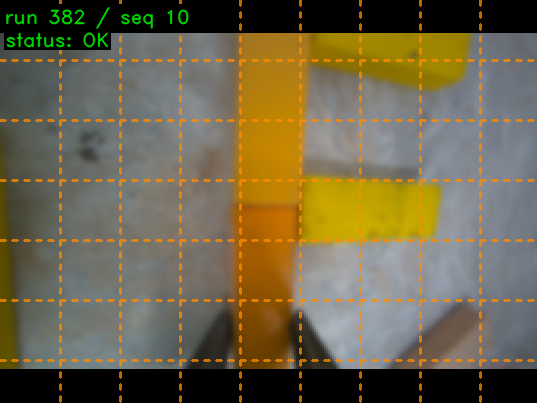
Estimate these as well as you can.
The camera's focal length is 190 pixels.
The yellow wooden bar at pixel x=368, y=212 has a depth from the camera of 9.3 cm.
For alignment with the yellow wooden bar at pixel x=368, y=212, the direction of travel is right.
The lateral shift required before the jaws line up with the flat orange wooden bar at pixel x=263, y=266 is 0.1 cm right.
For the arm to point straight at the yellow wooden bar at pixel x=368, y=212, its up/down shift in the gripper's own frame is 4.4 cm up.
